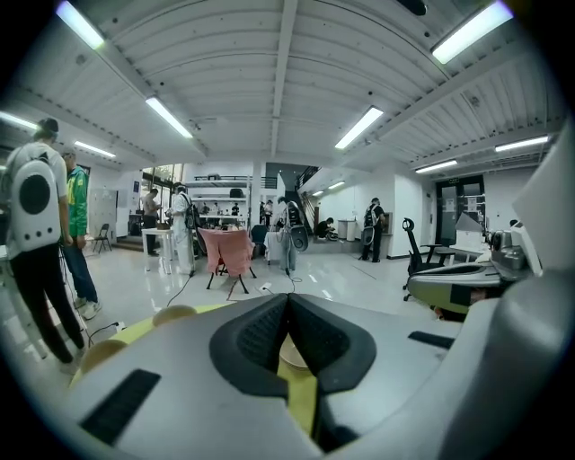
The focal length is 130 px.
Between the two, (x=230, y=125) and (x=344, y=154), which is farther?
(x=344, y=154)

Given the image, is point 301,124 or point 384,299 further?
point 301,124

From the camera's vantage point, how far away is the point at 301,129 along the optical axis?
8.335 ft

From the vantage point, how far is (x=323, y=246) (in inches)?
160.33

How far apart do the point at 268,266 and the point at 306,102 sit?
10.203 feet

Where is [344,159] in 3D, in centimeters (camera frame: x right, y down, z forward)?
(172.2, -198.3, 351.8)

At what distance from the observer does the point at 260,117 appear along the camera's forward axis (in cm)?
205.5

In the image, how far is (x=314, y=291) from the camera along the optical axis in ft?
6.047

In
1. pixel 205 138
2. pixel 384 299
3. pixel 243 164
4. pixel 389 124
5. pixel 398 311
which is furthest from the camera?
pixel 243 164

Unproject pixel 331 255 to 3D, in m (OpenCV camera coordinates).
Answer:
(1.354, 0.791, 3.764)

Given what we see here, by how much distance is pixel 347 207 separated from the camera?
5.106 meters

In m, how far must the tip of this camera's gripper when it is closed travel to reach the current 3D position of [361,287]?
2.328

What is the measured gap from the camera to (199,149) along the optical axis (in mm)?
2871

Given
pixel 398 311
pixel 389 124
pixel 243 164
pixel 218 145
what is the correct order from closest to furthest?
pixel 398 311 → pixel 389 124 → pixel 218 145 → pixel 243 164

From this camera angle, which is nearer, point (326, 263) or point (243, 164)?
point (326, 263)

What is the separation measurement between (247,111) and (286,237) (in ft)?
8.034

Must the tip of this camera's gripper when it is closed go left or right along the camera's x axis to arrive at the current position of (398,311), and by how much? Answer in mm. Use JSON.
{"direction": "right", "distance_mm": 1374}

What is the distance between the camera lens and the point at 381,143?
2.474m

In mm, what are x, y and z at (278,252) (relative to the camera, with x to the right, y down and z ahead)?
(-140, 499, 2814)

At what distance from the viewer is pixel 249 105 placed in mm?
1819

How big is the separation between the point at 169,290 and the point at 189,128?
307.7 centimetres

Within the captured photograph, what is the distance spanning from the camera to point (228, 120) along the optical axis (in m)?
2.111

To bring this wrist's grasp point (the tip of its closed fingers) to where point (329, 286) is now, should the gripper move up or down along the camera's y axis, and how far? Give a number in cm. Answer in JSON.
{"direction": "down", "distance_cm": 86.2}

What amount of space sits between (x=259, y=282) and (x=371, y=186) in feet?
14.500

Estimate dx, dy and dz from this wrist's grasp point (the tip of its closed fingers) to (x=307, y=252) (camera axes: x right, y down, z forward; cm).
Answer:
(68.2, 69.5, 392.9)

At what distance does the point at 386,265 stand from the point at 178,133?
5.771 metres

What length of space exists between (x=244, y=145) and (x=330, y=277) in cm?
373.2
